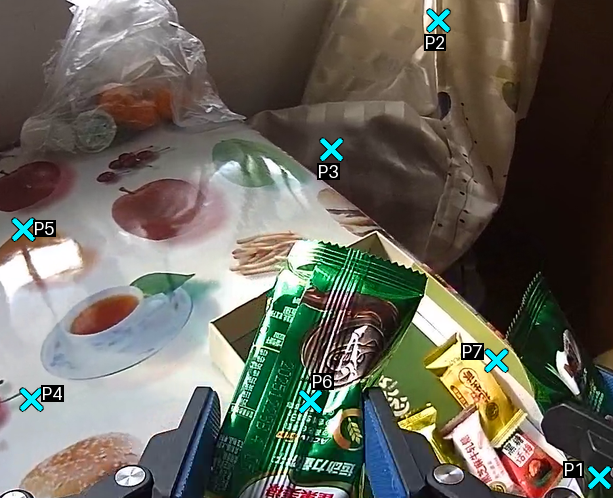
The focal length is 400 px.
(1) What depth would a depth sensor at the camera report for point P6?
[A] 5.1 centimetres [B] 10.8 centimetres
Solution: B
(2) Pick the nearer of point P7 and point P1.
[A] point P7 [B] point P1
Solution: B
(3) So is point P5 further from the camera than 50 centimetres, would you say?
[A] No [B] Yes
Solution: A
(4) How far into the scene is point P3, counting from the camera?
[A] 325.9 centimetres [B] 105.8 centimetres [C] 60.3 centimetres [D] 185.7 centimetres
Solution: C
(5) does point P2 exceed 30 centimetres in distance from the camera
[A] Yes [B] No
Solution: A
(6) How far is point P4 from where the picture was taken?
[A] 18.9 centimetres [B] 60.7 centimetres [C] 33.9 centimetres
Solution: A
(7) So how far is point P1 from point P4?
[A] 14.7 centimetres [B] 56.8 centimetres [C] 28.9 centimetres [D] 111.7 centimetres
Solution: C
